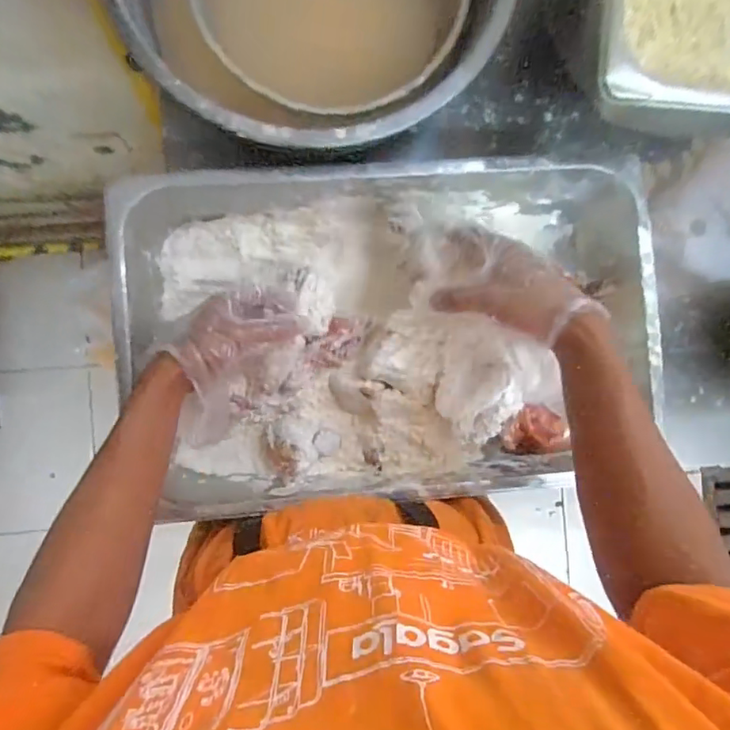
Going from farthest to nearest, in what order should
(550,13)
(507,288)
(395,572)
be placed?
(550,13) > (507,288) > (395,572)

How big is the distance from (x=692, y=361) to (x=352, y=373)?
0.423 m

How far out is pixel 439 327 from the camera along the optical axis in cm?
52.9

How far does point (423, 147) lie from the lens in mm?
676

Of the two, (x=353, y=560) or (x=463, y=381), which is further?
(x=463, y=381)

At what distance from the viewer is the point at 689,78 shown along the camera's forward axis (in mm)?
502

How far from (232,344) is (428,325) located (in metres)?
0.187

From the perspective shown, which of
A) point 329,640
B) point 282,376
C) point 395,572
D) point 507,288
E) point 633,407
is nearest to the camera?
point 329,640

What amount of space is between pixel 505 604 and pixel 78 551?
0.965 feet

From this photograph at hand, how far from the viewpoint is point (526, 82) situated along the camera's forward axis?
0.653m

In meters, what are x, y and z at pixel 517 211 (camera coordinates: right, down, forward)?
(0.174, -0.175, 0.638)

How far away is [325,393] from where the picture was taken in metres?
0.573

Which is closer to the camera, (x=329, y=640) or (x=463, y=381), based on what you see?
(x=329, y=640)

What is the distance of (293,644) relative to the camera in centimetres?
26.0

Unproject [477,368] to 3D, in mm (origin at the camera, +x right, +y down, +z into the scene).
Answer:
(109, 4, 532)

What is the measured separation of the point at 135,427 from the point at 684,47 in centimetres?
58.4

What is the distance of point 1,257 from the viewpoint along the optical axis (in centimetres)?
125.7

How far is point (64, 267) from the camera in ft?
4.418

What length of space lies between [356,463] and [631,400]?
29.1 centimetres

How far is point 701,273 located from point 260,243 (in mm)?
537

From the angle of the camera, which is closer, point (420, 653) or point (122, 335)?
point (420, 653)

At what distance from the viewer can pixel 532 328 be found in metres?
0.435

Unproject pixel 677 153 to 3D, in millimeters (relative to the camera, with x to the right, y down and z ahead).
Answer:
(379, -255, 687)
